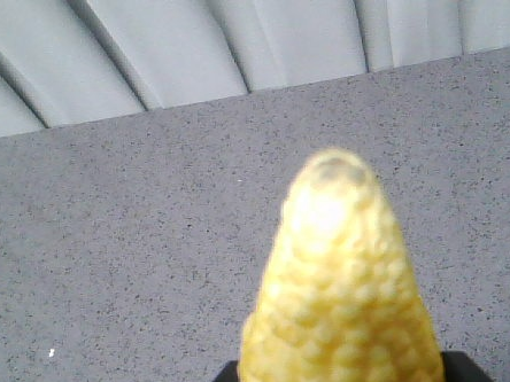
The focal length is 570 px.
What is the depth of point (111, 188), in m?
0.587
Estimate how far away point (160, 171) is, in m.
0.584
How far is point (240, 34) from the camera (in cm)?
56.3
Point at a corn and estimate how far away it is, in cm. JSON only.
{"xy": [341, 367], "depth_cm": 9.0}
